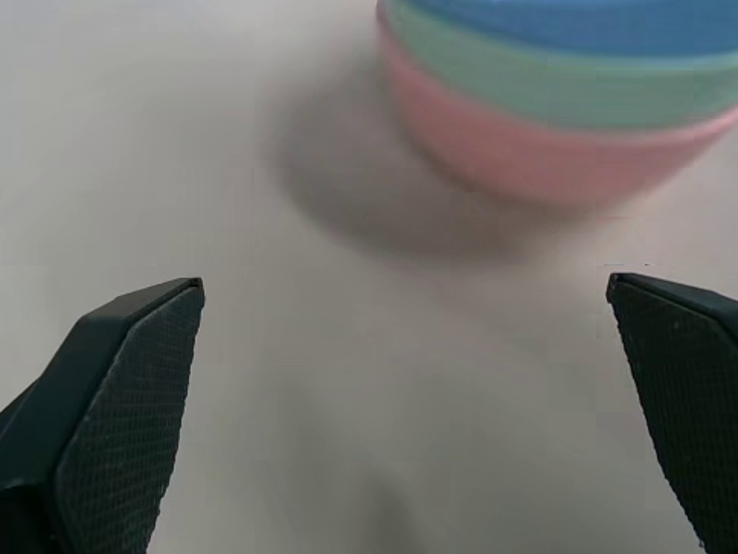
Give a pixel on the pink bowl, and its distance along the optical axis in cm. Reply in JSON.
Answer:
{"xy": [551, 150], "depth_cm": 17.8}

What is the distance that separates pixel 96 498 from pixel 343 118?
21.5cm

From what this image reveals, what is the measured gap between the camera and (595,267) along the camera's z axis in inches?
8.25

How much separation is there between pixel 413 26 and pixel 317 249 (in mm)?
80

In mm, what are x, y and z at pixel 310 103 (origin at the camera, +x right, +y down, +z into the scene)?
(-26, -77, 262)

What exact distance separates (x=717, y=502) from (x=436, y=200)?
0.165 metres

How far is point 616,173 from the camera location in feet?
0.606

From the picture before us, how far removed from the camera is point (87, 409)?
62mm

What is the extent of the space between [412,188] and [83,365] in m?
0.178

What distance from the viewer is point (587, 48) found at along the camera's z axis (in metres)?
0.152

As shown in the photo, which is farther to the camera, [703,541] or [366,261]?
[366,261]

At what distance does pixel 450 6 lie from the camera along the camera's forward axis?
16.2cm

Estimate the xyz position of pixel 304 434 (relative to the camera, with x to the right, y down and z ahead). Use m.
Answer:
(-0.017, 0.041, 0.160)

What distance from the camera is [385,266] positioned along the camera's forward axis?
8.15 inches

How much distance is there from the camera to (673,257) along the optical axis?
215 millimetres

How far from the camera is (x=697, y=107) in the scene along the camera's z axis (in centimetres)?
16.7

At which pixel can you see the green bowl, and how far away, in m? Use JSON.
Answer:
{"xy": [581, 78], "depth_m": 0.157}

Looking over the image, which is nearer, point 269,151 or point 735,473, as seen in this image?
point 735,473

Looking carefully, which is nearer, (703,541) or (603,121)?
(703,541)
